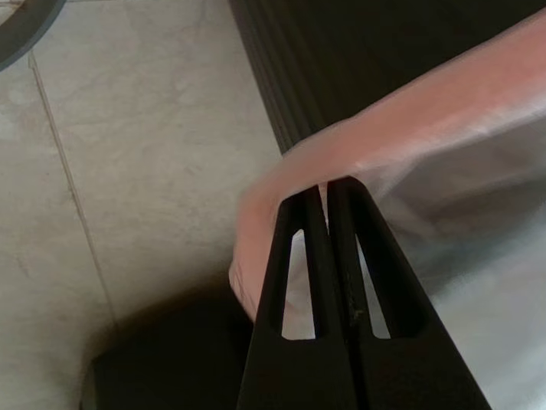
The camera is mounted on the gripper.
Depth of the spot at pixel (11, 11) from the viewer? 30 centimetres
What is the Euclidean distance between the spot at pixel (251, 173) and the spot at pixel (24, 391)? 47 centimetres
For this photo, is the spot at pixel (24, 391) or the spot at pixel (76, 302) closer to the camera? the spot at pixel (76, 302)
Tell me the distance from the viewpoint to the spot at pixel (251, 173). 49 centimetres
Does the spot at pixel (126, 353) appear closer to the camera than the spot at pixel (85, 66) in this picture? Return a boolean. false
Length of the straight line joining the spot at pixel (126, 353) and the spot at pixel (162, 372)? 7 centimetres
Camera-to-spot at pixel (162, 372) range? 52 centimetres
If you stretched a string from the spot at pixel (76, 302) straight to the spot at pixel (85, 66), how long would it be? 31 centimetres
